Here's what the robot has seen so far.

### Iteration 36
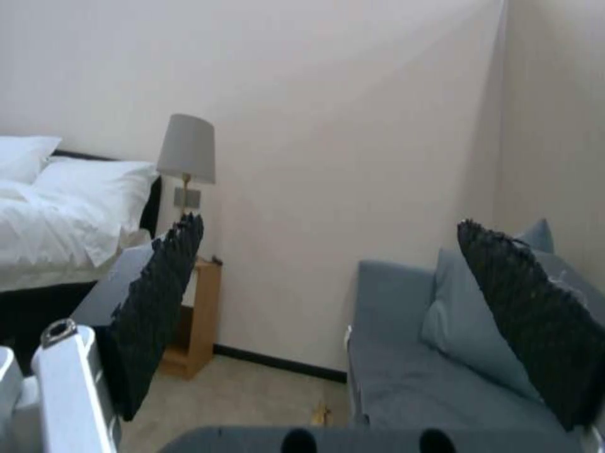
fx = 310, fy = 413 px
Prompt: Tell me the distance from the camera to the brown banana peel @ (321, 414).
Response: Somewhere near 1.35 m.

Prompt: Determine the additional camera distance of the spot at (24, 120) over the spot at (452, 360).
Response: by 0.80 m

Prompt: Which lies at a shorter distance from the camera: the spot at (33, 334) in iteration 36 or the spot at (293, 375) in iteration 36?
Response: That's the spot at (33, 334) in iteration 36.


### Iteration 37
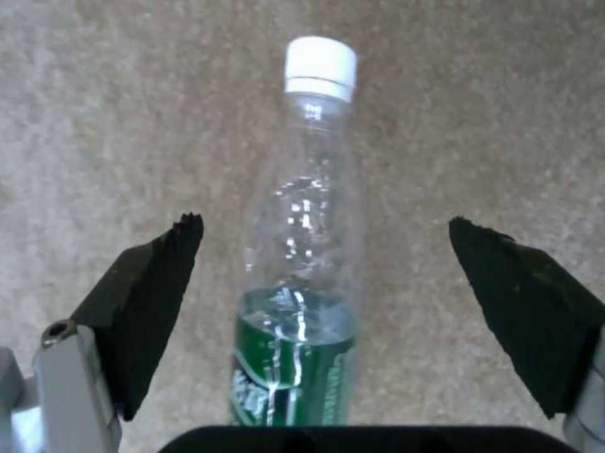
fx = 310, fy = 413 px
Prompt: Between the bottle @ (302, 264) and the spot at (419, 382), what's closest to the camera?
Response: The bottle @ (302, 264).

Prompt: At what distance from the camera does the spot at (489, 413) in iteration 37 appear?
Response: Roughly 0.19 m from the viewpoint.

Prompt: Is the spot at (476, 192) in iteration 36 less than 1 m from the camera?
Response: nope

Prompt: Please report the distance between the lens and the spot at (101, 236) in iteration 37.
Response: Estimated at 0.21 m.

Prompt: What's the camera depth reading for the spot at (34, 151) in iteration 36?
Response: About 1.87 m.

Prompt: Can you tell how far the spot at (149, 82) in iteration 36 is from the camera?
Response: Approximately 2.02 m.

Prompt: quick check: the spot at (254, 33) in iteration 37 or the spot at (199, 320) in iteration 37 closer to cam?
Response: The spot at (254, 33) in iteration 37 is closer to the camera.

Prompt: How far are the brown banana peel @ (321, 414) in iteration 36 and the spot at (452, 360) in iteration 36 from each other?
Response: 0.58 m

